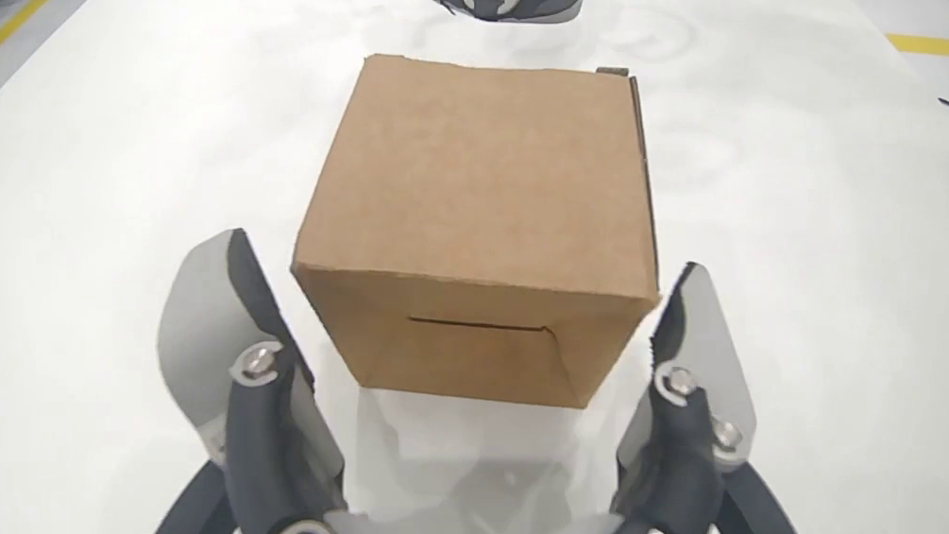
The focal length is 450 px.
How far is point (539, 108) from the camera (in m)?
0.124
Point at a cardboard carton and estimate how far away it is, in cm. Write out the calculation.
Location: (483, 196)
Opposite edges: (304, 218), (655, 245)
Size in pixels = √((655 - 304)² + (245 - 218)²) = 352 px
Physical size ≈ 7.9 cm
Distance from the camera = focal length × physical size / size in pixels = 450 × 7.9 / 352 = 10.1 cm
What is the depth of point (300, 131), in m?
0.240
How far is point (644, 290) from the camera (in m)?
0.093
